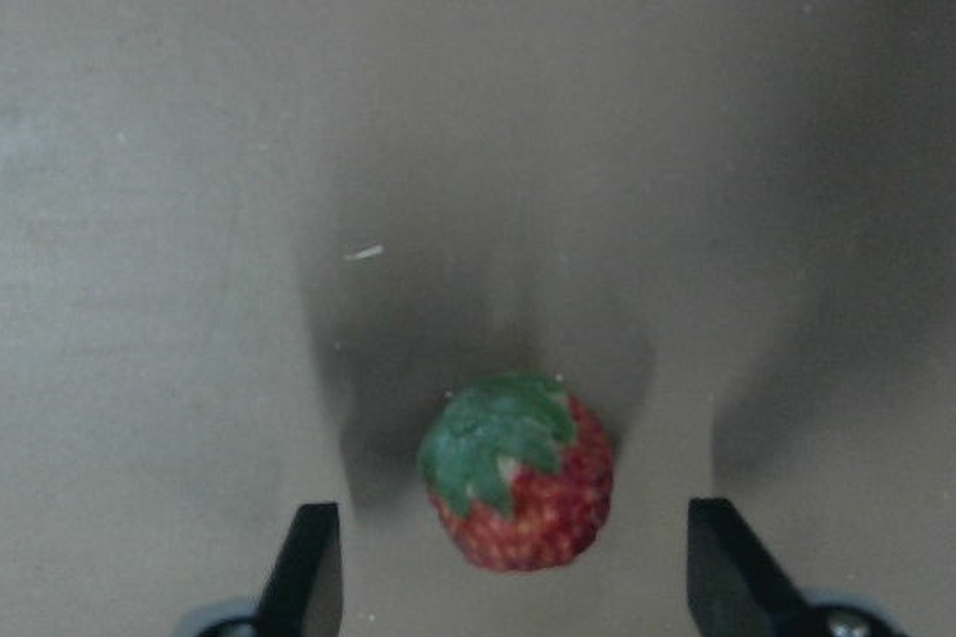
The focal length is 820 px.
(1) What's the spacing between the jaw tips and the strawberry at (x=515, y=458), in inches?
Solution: 1.5 inches
